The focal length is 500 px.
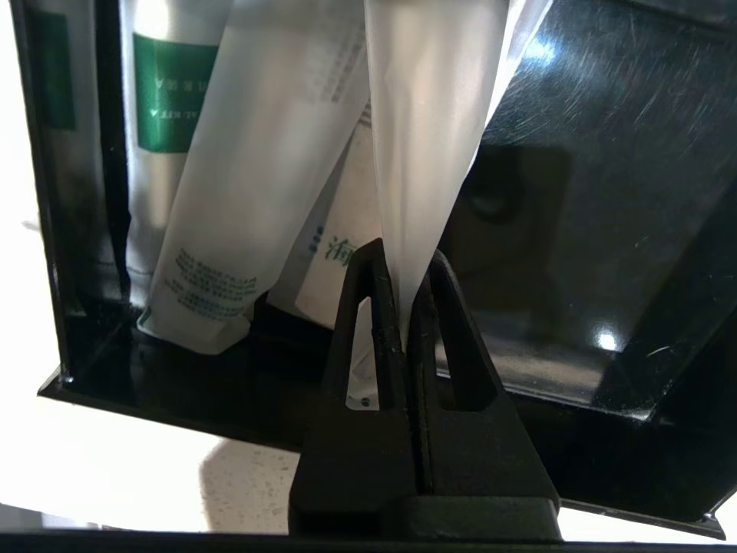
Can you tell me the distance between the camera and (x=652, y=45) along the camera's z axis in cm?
12.3

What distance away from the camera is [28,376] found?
0.683 feet

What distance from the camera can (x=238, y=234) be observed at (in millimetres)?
139

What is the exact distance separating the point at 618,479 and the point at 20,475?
0.878ft

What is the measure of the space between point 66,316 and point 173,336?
32 millimetres

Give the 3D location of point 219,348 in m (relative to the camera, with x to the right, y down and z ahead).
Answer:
(-0.049, 0.023, 0.163)

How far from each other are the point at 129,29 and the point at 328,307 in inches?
3.74

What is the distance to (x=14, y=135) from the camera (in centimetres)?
15.8

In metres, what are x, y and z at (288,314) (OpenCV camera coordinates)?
(-0.028, 0.013, 0.172)

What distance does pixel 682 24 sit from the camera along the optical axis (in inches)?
4.72

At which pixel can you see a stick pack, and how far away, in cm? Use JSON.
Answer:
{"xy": [160, 145], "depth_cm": 13.1}

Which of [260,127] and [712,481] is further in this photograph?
[712,481]

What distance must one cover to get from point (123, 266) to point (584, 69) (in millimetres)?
145

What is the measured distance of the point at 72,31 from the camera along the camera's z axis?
4.42 inches

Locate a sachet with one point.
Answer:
(432, 115)

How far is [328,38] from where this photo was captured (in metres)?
0.118

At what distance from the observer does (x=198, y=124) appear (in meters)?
0.127

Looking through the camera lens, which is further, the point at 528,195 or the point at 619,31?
the point at 528,195

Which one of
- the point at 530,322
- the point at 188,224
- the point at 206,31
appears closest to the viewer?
the point at 206,31
